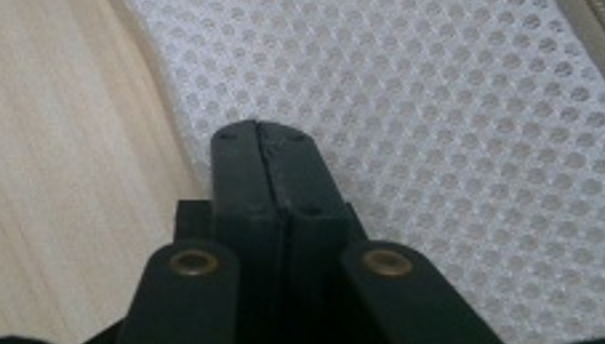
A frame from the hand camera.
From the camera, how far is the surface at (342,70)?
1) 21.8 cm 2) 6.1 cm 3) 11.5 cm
3
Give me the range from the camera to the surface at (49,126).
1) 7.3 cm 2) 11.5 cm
2
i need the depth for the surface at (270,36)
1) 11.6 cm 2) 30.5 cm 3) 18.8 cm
1
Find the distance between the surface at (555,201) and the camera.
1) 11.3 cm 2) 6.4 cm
1
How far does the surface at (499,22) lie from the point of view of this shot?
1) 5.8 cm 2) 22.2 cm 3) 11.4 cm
3
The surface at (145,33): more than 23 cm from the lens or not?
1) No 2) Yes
1
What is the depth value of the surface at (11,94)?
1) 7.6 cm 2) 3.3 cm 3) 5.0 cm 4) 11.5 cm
4
